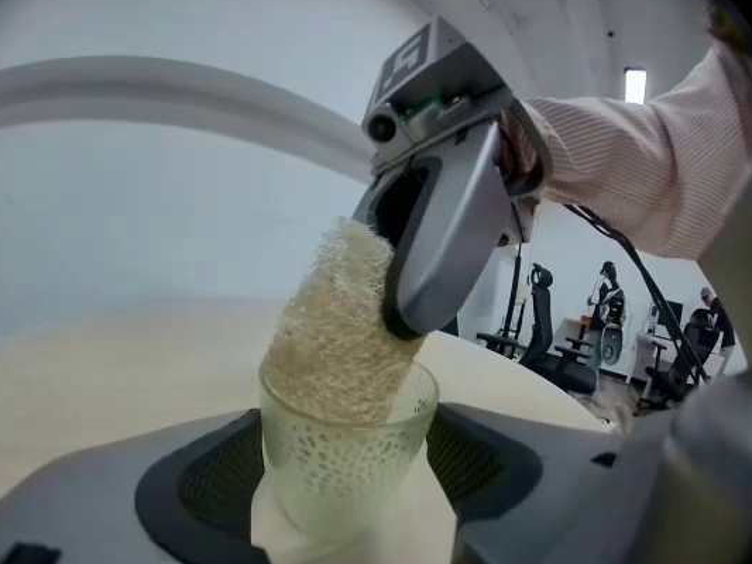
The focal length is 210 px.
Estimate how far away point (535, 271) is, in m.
1.165
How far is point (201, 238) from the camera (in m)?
0.562
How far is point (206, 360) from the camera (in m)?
0.257
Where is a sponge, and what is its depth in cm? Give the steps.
Pixel: (335, 363)
Opposite edges: (292, 298), (414, 357)
Size in the image = √((414 − 292)² + (357 − 298)²) = 136 px
Actual size ≈ 6.0 cm
Depth = focal length × actual size / size in the image = 210 × 6.0 / 136 = 9.3 cm
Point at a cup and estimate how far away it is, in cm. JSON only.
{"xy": [335, 475], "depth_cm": 4.8}
